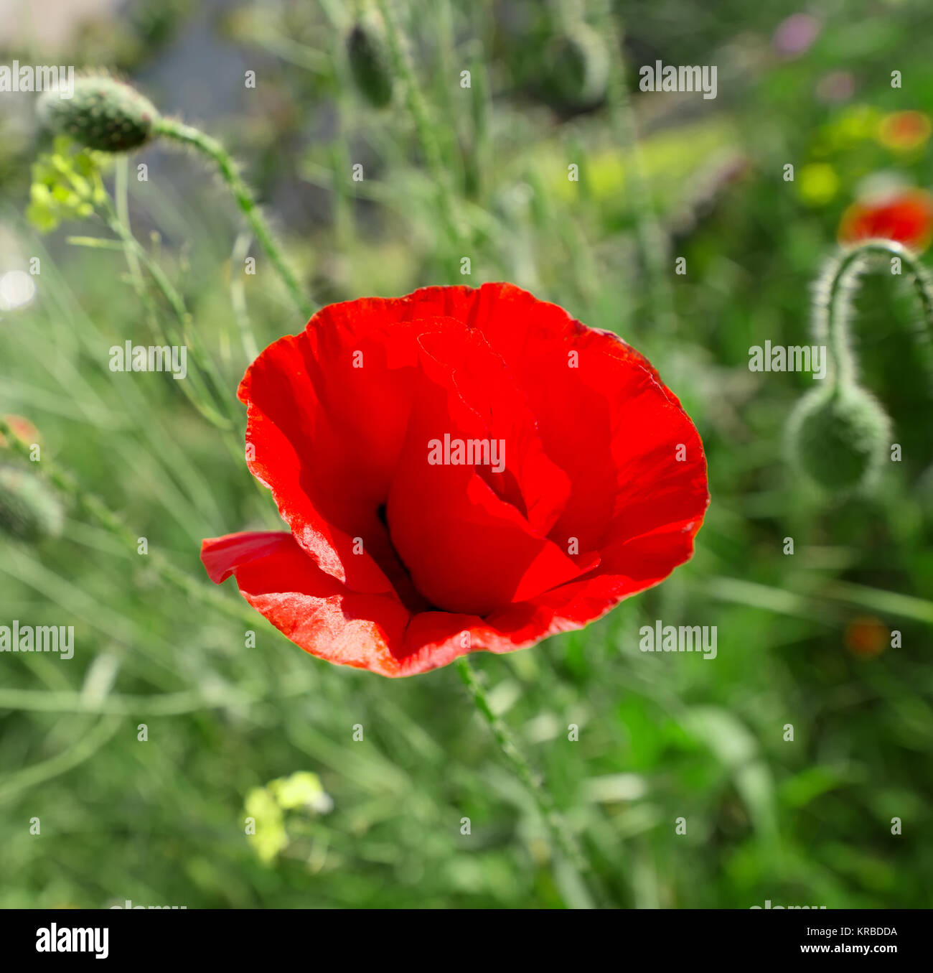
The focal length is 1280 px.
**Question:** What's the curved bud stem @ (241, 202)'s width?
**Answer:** 0.003 m

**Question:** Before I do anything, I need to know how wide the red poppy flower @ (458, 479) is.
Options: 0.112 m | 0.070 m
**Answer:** 0.070 m

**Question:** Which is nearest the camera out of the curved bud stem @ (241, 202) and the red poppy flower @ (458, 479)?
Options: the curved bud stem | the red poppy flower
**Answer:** the red poppy flower

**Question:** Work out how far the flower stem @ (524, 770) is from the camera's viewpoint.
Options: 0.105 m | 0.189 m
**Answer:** 0.189 m

